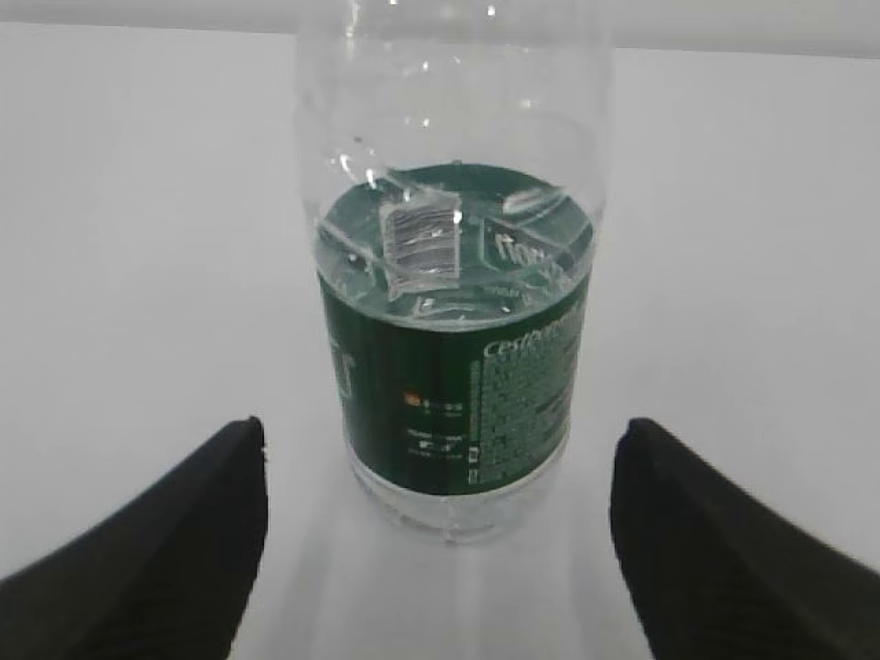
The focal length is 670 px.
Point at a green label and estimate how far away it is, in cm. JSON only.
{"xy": [454, 413], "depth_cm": 13.8}
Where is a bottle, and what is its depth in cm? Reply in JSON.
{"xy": [454, 116], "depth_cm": 34.7}
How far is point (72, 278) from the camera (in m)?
0.254
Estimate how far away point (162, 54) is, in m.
0.404
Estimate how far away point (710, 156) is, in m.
0.316
